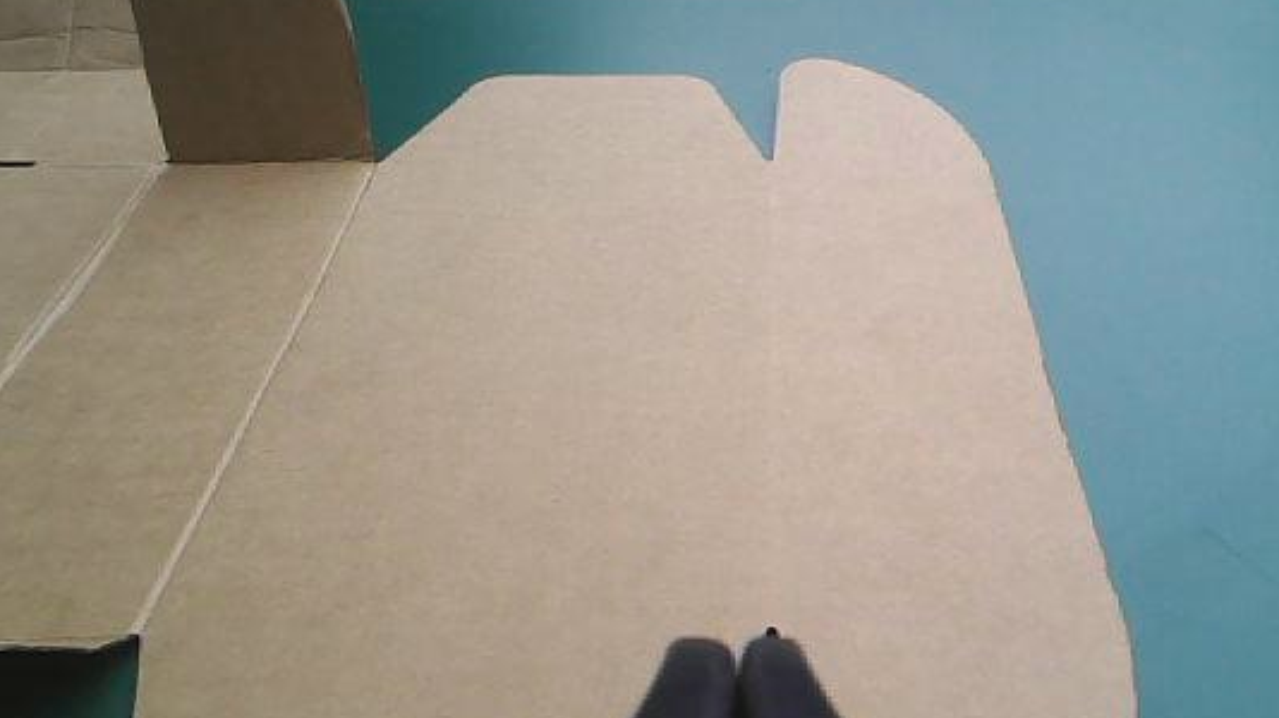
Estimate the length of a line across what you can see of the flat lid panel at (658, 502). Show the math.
Real size ~ 28.1 cm
Opposite edges: (186, 557), (1069, 455)
Apparent size = sqrt((1069 - 186)**2 + (557 - 455)**2) = 889 px
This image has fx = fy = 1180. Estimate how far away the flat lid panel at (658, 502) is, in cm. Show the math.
Distance from the camera = focal length * real size / apparent size = 1180 * 28.1 / 889 = 37.3 cm
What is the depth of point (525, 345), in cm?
44.0
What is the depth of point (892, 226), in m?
0.50
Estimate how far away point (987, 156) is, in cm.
54.6
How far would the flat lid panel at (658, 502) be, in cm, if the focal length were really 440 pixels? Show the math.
Distance from the camera = focal length * real size / apparent size = 440 * 28.1 / 889 = 13.9 cm
